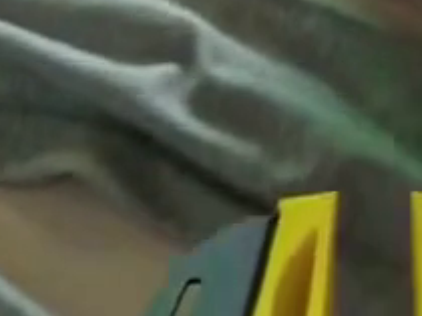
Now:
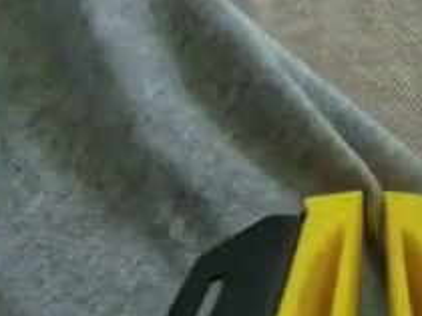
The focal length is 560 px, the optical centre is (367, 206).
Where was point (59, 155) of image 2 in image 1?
out of view
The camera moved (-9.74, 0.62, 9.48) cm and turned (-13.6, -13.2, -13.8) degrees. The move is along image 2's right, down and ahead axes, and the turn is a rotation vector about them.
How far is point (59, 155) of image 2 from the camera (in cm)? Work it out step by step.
Same point in image 1: out of view, so can't triangulate
Depth ≈ 20.7 cm
